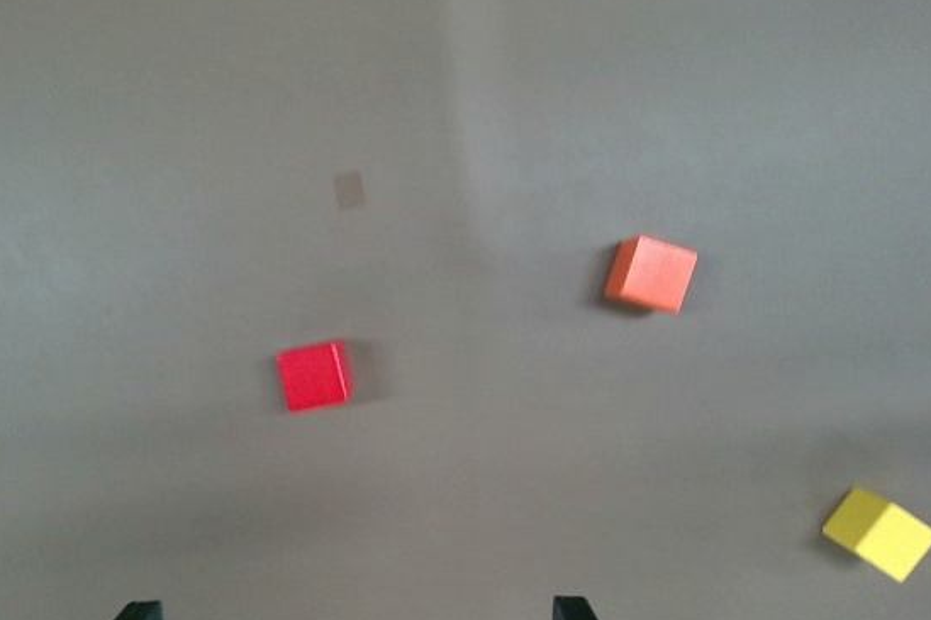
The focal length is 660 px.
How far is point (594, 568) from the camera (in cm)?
59.7
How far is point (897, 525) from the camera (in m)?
0.537
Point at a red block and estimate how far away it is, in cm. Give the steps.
Position in the image: (317, 380)
Edges: (283, 383), (349, 369)
Size in pixels = √((349 − 283)² + (383 − 369)²) = 67 px
Real size ≈ 5.5 cm
Depth = focal length × real size ÷ size in pixels = 660 × 5.5 ÷ 67 = 54.2 cm
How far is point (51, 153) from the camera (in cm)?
55.9
